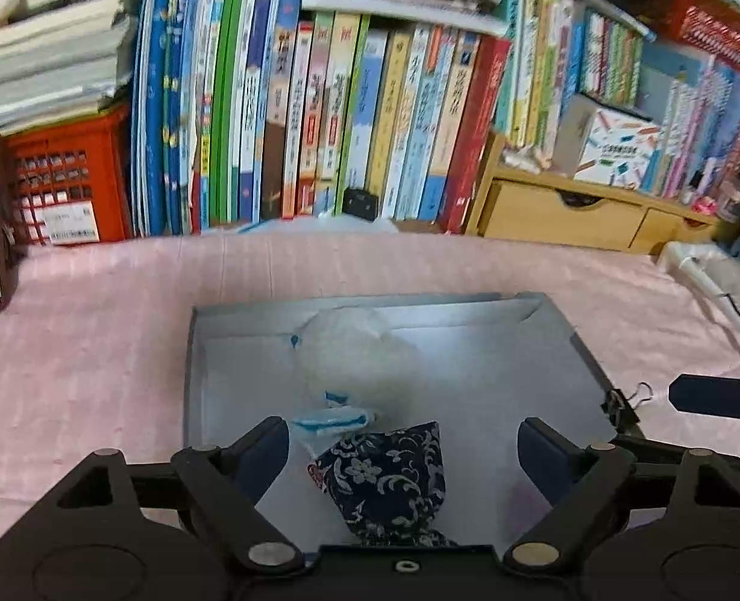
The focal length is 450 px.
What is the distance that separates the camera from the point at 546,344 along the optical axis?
0.375 meters

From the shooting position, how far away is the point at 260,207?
1.560 feet

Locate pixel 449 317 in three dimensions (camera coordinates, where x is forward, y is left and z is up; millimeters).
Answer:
(372, -66, -14)

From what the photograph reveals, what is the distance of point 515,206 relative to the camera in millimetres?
484

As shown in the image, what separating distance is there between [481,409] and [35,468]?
31.8cm

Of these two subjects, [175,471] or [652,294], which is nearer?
[175,471]

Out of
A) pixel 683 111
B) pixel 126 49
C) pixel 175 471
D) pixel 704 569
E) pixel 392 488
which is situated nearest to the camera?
pixel 704 569

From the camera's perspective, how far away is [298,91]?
0.400 m

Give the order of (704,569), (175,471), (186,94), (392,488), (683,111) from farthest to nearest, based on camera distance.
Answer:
(683,111), (186,94), (392,488), (175,471), (704,569)

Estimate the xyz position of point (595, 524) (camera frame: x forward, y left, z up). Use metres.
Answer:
(0.063, -0.038, -0.038)

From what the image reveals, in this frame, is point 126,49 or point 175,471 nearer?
point 175,471

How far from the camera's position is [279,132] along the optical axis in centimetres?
42.6

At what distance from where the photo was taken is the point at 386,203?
51.8cm

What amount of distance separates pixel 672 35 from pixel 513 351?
1.686 ft

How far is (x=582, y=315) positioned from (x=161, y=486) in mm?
438

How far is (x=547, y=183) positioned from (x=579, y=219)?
6.8cm

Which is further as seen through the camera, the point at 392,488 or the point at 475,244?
the point at 475,244

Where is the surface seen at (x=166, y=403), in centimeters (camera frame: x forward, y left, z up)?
(28.1, 14.0, -6.9)

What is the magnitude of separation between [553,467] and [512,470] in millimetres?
187

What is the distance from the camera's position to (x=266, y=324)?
0.334 meters

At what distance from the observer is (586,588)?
46mm

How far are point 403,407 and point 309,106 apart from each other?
305 mm

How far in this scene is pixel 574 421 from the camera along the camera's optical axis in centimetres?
31.3
